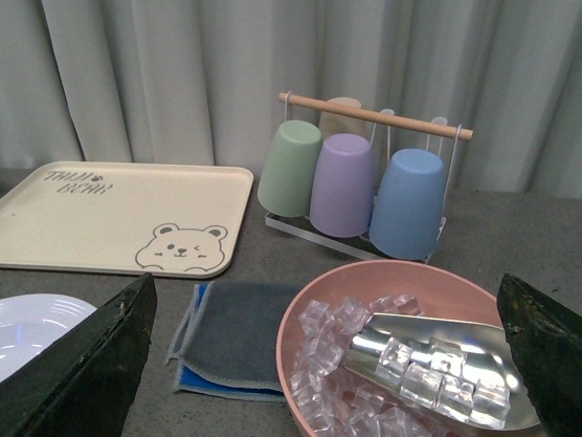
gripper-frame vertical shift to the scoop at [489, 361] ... 19 cm down.
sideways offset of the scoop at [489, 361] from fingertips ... 14 cm right.
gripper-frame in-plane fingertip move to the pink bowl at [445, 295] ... 14 cm right / 20 cm down.
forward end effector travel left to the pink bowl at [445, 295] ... 20 cm.
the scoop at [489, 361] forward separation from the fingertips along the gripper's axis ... 12 cm.
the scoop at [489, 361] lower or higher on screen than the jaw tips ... Lower.
